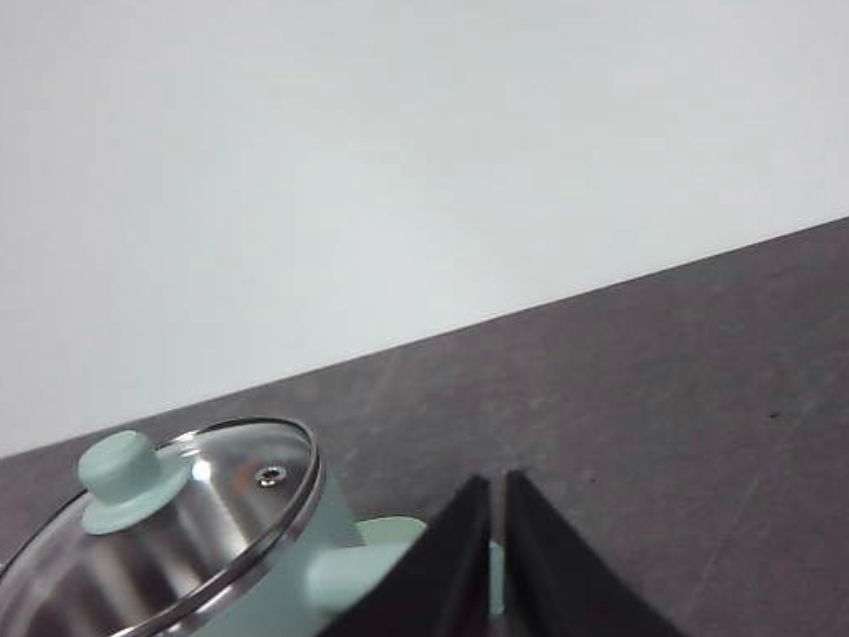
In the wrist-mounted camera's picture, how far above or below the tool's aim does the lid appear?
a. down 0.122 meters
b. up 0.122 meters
a.
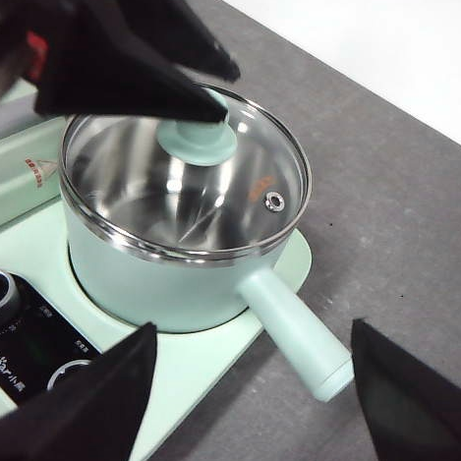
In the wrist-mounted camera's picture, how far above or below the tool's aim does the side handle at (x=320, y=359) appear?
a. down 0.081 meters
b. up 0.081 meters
a.
